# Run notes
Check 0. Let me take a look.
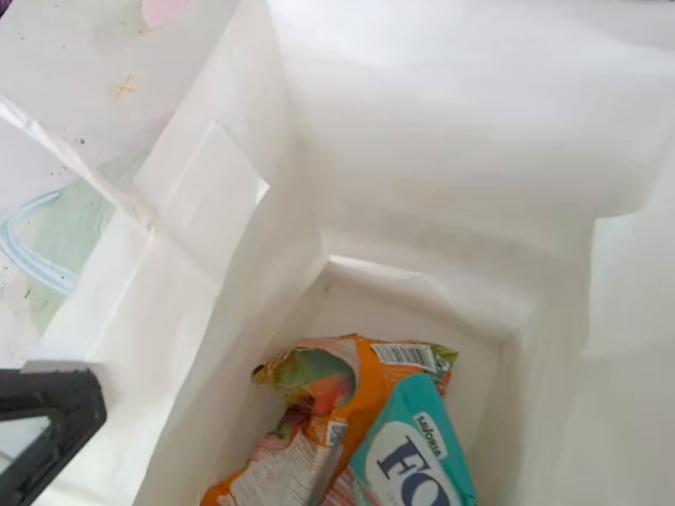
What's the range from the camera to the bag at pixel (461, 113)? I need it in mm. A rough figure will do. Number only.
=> 193
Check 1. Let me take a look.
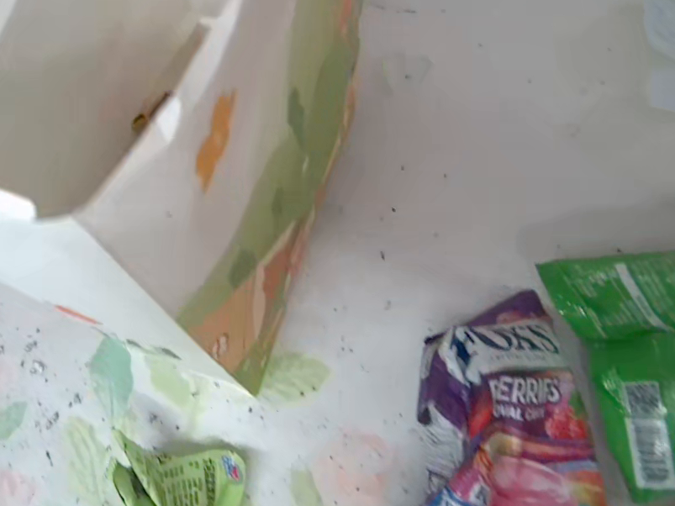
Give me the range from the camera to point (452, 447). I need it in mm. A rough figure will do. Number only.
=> 319
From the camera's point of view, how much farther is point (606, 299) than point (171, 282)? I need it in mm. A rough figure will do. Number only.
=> 193
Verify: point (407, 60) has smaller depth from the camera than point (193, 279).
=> No
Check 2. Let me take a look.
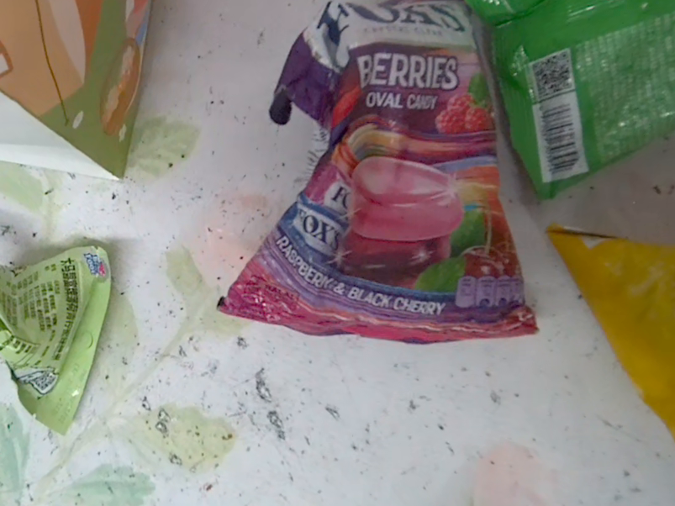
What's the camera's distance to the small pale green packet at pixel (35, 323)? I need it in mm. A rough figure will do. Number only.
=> 226
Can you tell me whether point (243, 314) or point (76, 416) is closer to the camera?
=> point (243, 314)
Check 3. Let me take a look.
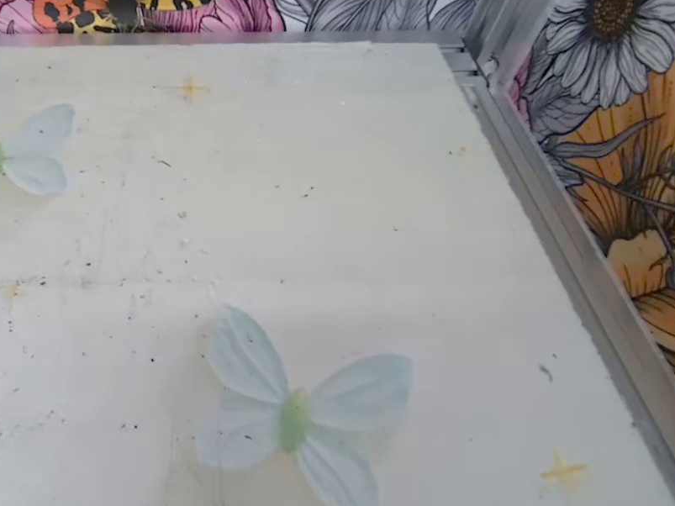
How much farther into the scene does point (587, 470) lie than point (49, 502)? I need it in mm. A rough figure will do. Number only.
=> 88
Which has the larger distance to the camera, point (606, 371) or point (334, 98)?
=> point (334, 98)
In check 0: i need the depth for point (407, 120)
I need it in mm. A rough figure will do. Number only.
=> 201
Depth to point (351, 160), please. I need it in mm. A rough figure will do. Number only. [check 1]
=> 411
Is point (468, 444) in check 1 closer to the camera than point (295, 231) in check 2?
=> No
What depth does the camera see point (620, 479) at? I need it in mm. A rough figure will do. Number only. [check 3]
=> 313
